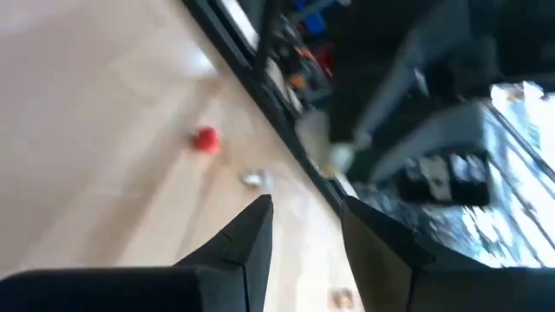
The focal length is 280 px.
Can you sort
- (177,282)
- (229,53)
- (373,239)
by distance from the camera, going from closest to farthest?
(177,282)
(373,239)
(229,53)

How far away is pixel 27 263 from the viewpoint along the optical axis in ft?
0.485

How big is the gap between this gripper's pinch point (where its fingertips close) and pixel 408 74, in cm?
6.8

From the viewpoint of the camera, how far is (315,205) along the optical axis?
531 millimetres

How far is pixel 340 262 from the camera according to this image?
1.812ft

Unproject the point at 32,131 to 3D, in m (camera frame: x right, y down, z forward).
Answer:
(-0.150, -0.016, 0.169)

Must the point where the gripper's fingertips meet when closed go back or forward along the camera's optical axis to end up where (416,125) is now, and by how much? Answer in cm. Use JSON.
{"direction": "forward", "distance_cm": 2.0}

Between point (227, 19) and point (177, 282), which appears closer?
point (177, 282)

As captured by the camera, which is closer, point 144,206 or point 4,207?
point 4,207

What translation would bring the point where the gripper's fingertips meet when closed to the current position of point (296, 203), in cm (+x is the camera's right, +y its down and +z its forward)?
(1.6, 5.6, 35.2)

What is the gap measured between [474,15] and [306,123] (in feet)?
0.311

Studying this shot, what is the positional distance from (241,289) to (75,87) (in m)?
0.211

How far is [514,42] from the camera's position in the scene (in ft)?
0.443

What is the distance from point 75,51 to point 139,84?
53mm

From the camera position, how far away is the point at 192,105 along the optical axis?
31.3cm

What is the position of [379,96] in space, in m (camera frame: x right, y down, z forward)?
(0.037, -0.023, 0.104)

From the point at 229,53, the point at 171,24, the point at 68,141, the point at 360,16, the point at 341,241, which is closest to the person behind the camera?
the point at 360,16

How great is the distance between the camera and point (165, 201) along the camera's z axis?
238 mm

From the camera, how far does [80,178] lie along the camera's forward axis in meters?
0.184

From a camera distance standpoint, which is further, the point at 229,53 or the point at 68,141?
the point at 229,53

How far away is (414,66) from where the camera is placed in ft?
0.387

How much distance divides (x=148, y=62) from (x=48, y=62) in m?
0.093

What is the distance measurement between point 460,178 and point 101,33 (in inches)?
11.56

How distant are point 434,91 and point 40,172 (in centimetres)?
23.1

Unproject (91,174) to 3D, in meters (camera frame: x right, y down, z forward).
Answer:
(-0.129, 0.012, 0.192)

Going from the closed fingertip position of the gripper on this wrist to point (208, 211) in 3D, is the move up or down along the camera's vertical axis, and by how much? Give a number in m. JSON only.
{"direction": "down", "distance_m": 0.034}

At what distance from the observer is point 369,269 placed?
8.0 centimetres
